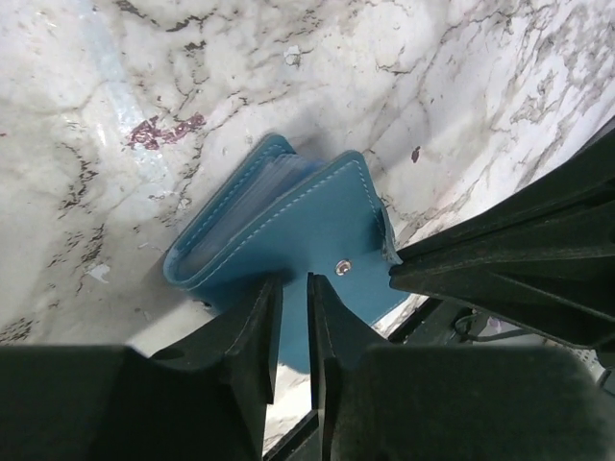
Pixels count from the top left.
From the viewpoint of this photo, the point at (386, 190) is 212 mm away.
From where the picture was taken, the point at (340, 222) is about 149 mm away.
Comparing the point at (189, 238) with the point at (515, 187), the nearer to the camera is the point at (189, 238).
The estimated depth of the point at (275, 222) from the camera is 132 mm.
